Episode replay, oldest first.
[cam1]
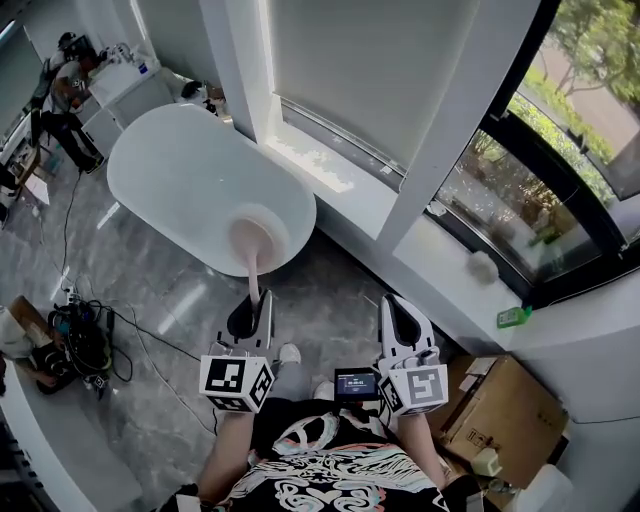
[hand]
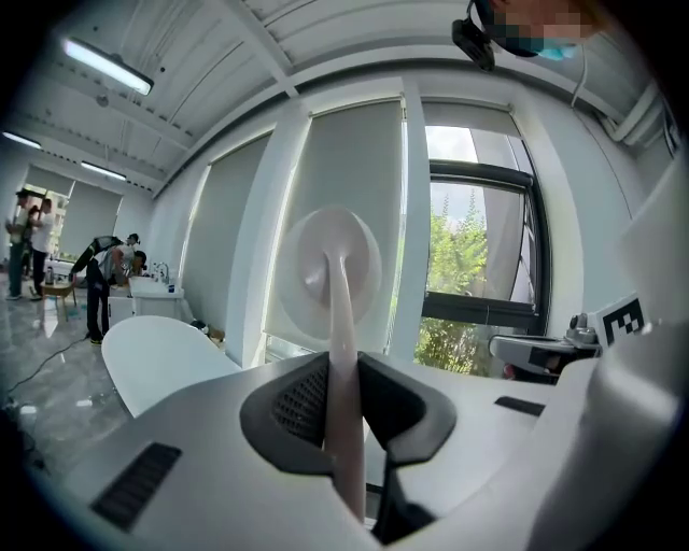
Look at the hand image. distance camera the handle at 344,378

about 3.5 in

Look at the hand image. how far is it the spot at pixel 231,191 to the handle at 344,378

about 84.1 in

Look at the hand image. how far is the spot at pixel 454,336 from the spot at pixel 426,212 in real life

about 33.6 in

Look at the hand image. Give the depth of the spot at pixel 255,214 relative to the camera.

about 38.8 in

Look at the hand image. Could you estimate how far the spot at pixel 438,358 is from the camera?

about 37.8 in

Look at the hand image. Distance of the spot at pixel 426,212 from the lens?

about 23.9 in

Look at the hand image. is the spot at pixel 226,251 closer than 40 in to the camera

no

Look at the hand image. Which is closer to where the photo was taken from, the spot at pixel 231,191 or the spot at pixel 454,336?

the spot at pixel 454,336

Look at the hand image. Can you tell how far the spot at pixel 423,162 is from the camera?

about 25.1 in

